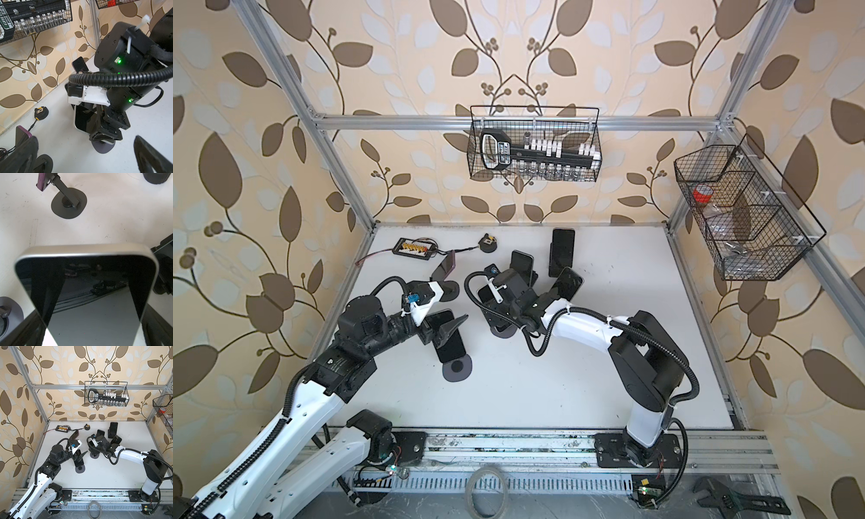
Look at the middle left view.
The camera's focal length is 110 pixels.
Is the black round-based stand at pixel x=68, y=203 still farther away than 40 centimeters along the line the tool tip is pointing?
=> no
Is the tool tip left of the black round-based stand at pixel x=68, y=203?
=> no
